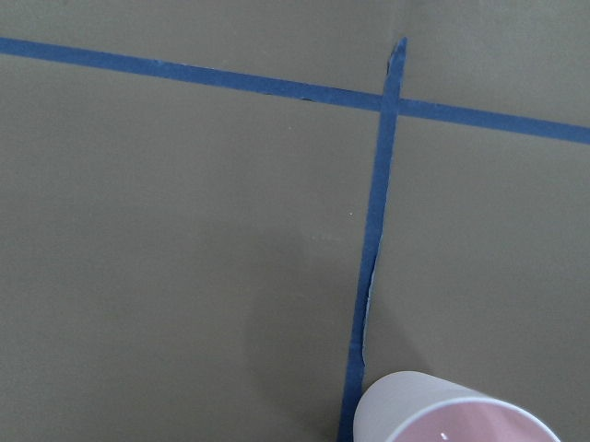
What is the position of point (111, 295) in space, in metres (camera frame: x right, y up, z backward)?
(-0.099, -0.039, -0.230)

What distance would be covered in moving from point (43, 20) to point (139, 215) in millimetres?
127

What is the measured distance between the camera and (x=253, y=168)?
23.9cm

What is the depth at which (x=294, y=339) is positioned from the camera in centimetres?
23.1

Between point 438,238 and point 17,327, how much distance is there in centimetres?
23.3

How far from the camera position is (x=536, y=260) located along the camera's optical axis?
0.238m

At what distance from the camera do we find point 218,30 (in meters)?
0.246

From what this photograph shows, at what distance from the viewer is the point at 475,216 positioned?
23.9 centimetres

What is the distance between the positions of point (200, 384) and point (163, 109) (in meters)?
0.152

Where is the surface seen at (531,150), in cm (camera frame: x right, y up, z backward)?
(13.4, 4.2, -24.4)

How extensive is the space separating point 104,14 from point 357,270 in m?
0.205

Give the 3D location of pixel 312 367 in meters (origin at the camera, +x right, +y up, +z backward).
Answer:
(0.009, -0.077, -0.229)

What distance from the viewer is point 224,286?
23.2 cm

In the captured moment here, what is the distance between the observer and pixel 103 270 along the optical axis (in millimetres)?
232

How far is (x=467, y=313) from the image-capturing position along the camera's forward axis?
0.234m

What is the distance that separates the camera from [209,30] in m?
0.246

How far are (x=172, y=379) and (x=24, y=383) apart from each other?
7.8cm

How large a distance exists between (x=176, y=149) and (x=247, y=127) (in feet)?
0.136
